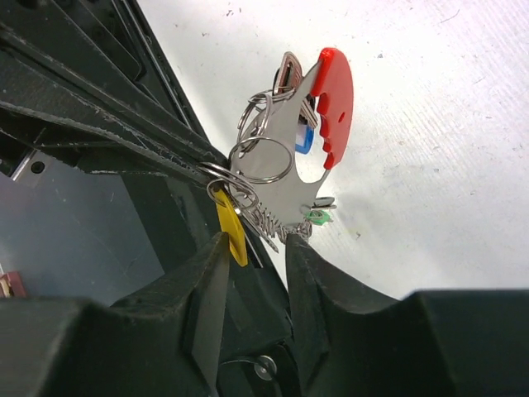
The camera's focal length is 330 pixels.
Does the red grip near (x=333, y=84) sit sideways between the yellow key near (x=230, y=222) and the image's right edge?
yes
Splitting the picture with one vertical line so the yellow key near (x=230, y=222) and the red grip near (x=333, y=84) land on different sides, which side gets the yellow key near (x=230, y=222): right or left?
left
